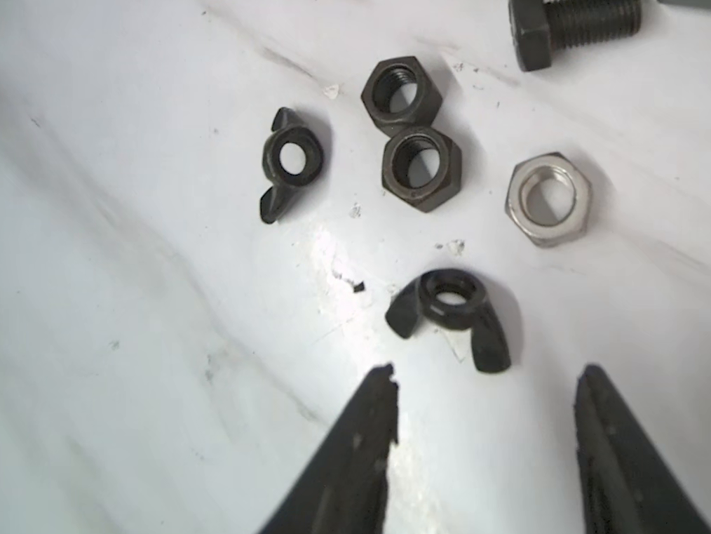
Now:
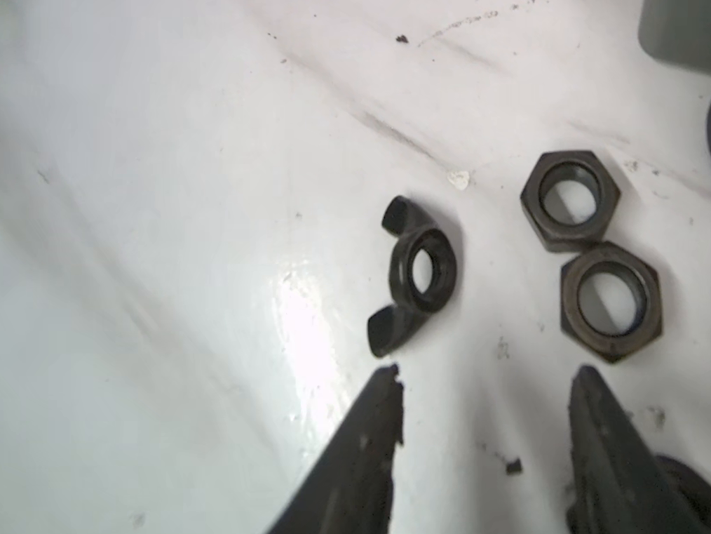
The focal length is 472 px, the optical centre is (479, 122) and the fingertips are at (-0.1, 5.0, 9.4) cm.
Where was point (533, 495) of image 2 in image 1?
[372, 304]
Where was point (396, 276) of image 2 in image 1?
[266, 161]
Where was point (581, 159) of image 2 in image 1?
[405, 63]
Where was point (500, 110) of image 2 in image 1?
[364, 34]
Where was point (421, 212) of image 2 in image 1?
[294, 116]
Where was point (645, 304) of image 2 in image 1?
[442, 163]
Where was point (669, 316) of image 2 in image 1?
[471, 174]
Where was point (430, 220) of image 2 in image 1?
[301, 121]
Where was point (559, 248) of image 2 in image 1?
[387, 131]
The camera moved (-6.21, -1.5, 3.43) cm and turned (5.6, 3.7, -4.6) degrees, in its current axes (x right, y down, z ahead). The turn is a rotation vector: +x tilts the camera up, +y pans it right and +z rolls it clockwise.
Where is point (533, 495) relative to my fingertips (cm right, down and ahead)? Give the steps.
Match in image 1: (372, 304)
Lens distortion: small
Without the rotation = (372, 304) rotated by (-5.6, -3.7, 4.6) degrees = (317, 352)
Disparity in x = 317 − 533 = -216 px
Pixels from centre = 317 − 479 = -162 px
Depth = (focal length × move right − pixels from centre × move ahead) / disparity = (472 × (-6.21) − (-162) × 3.43) / (-216) = (-2931.12 − (-555.66)) / (-216) = -2375.46 / (-216) = 11.0 cm
Right of the camera ≈ 1.3 cm
Down from the camera ≈ 8.2 cm
Offset = (right, down, depth) − fingertips = (1.3, 8.2, 11.0) − (-0.1, 5.0, 9.4) = (1.4, 3.2, 1.6) cm
If I closed now, would that point be between the fingertips? no
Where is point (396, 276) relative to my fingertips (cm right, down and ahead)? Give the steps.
Match in image 1: (266, 161)
Lens distortion: small
Without the rotation = (266, 161) rotated by (-5.6, -3.7, 4.6) degrees = (221, 191)
Disparity in x = 221 − 396 = -175 px
Pixels from centre = 221 − 479 = -258 px
Depth = (focal length × move right − pixels from centre × move ahead) / disparity = (472 × (-6.21) − (-258) × 3.43) / (-175) = (-2931.12 − (-884.94)) / (-175) = -2046.18 / (-175) = 11.7 cm
Right of the camera ≈ -2.1 cm
Down from the camera ≈ 3.6 cm
Offset = (right, down, depth) − fingertips = (-2.1, 3.6, 11.7) − (-0.1, 5.0, 9.4) = (-2.0, -1.4, 2.3) cm
If I closed now, would that point be between the fingertips? no
